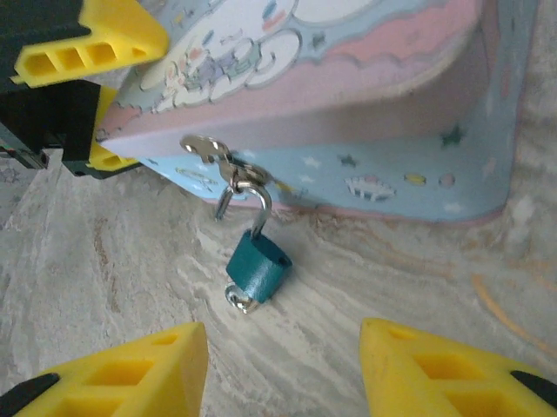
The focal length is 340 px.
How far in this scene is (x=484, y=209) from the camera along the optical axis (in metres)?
0.11

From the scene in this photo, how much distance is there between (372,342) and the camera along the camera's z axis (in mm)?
82

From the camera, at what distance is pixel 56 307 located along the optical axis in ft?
0.93

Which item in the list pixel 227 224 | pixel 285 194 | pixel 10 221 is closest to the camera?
pixel 285 194

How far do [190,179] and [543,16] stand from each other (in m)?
0.17

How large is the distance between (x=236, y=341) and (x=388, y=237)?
0.273 ft

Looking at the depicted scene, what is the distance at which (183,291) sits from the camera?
19.4 cm

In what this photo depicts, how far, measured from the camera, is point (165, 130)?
119 millimetres

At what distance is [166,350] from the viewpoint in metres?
0.07

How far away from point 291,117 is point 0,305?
43.8cm

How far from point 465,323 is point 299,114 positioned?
0.273ft

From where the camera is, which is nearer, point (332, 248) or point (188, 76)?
point (188, 76)

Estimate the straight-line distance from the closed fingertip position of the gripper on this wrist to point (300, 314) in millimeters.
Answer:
50

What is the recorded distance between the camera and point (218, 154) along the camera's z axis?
11.8 cm

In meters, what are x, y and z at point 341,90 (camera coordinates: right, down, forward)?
(0.013, -0.025, 0.072)

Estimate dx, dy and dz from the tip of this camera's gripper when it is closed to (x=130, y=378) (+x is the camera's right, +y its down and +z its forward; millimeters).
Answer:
(-34, 2, -20)

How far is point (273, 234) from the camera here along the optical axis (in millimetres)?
171

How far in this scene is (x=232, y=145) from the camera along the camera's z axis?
0.11 metres

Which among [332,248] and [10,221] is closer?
[332,248]

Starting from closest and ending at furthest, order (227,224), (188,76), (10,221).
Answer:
(188,76) → (227,224) → (10,221)

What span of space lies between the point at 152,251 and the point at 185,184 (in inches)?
2.79

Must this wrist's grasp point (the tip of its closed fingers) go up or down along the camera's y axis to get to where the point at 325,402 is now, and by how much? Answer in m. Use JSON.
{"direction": "down", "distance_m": 0.034}

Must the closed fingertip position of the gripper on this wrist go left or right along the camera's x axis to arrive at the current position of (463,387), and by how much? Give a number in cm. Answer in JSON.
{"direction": "right", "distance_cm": 3.1}

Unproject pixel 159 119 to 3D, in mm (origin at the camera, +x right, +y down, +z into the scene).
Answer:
(-44, -33, 124)

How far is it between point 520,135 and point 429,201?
0.154 ft

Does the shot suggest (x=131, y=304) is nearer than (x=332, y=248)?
No

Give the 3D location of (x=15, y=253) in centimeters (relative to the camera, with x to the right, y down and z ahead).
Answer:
(-32.9, 5.6, 41.8)
